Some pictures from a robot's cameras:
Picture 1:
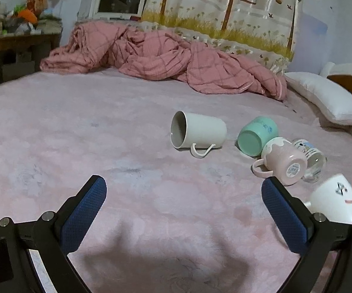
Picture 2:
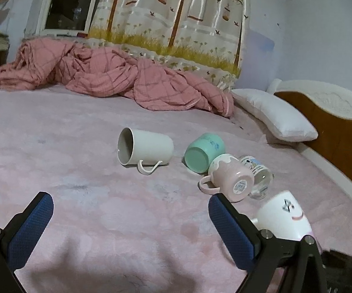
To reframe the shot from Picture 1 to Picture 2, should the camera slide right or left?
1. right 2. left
1. right
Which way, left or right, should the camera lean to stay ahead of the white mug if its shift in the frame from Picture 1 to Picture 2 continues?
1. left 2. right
1. left
